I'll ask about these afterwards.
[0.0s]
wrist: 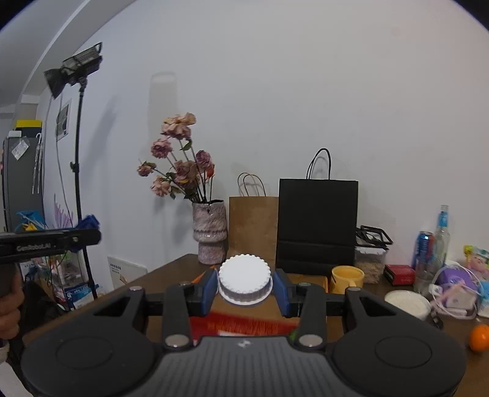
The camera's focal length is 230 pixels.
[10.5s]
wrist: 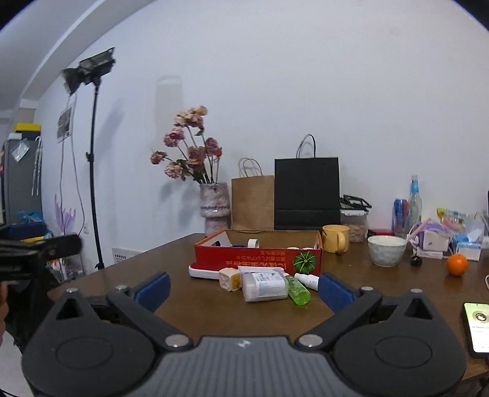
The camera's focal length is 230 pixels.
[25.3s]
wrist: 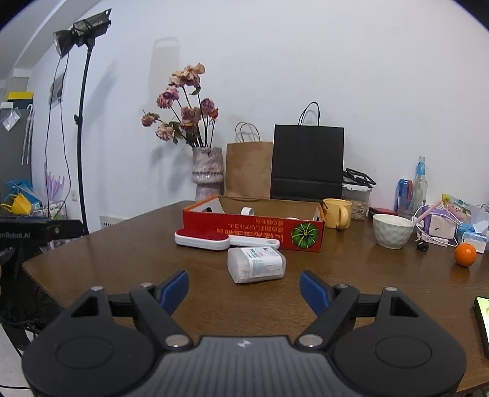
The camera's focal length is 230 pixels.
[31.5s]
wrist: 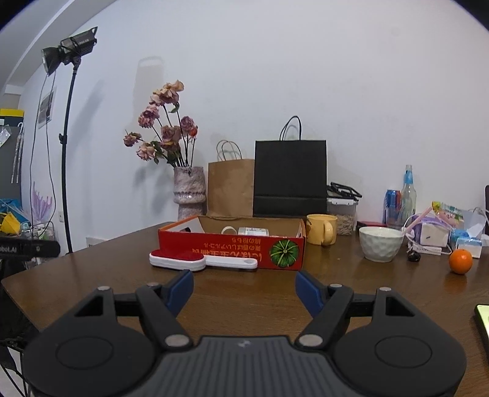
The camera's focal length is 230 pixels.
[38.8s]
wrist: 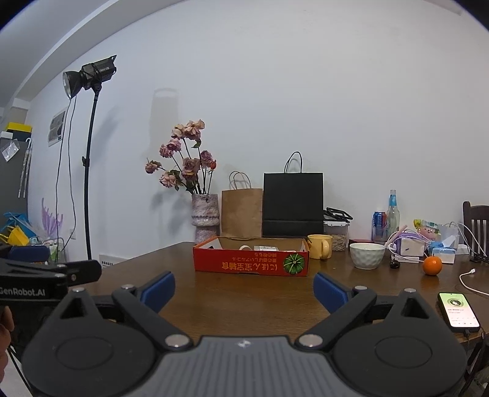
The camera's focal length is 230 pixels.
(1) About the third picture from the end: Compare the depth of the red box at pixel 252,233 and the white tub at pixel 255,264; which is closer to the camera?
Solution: That's the white tub.
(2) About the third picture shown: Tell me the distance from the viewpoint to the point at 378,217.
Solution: Approximately 53.7 cm.
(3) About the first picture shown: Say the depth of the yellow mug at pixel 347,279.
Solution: Looks like 53.8 cm.
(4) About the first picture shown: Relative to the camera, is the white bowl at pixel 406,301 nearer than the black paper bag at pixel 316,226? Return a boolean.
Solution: true
